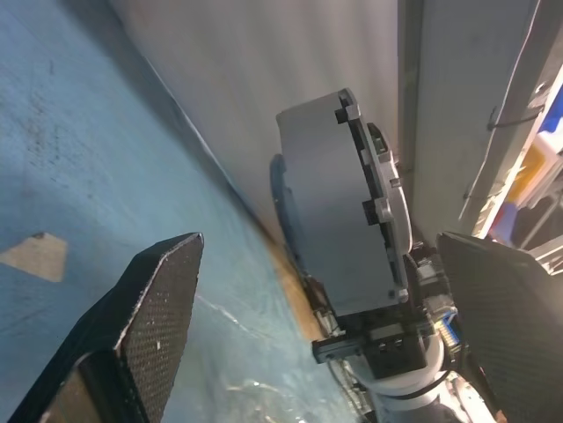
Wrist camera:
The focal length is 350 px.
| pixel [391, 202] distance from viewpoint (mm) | 108 |
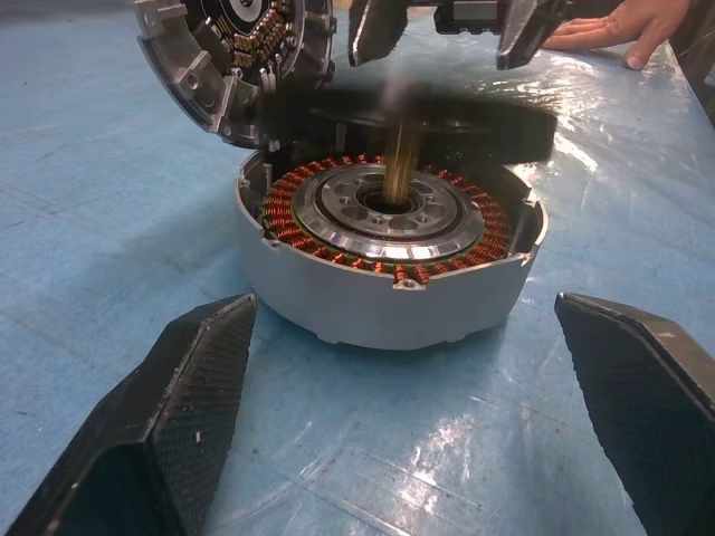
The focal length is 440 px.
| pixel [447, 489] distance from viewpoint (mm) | 99 |
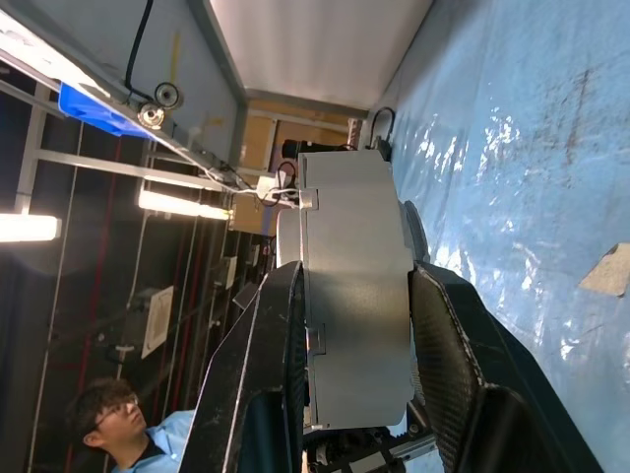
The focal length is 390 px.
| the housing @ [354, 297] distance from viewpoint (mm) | 93 |
